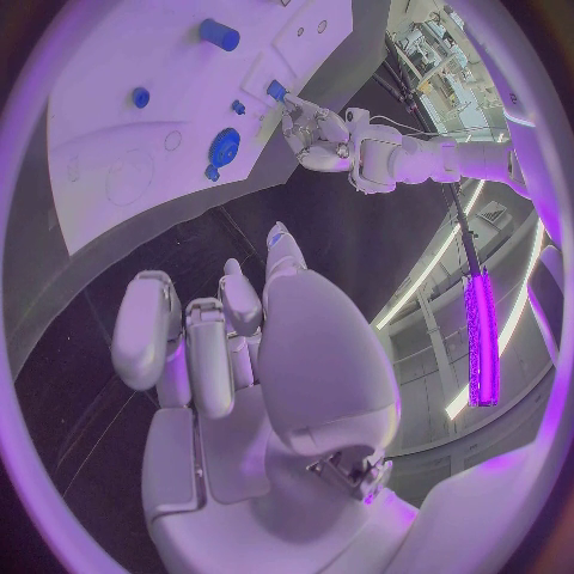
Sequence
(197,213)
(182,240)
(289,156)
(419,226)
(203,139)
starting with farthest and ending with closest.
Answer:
1. (419,226)
2. (182,240)
3. (289,156)
4. (197,213)
5. (203,139)

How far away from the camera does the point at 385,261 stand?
1028mm

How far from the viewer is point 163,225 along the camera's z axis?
0.771ft

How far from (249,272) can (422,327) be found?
9.149 feet

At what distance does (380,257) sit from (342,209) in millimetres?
402

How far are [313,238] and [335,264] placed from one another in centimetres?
21.3

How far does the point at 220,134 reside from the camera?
0.19 m

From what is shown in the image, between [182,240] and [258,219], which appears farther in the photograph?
[258,219]

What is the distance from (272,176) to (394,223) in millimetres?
912

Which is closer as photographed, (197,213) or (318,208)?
(197,213)

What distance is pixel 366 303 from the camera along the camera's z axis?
3.770 feet

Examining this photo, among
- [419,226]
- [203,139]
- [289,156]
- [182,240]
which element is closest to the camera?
[203,139]

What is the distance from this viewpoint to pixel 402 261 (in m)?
1.01

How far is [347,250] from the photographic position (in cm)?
103.7

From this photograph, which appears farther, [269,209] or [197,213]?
[269,209]

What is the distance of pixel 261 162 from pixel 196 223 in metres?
0.60

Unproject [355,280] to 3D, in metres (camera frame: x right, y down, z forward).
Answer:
(0.539, -0.038, 1.098)

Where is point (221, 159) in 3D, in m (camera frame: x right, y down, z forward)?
(-0.098, -0.168, 0.223)

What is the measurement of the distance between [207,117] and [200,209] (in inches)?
7.33

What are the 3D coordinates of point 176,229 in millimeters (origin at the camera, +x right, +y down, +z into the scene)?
(-565, -250, 736)

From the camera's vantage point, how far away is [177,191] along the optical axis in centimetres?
21.0

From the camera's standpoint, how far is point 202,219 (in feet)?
2.77

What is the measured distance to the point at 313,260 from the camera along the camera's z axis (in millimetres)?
1083
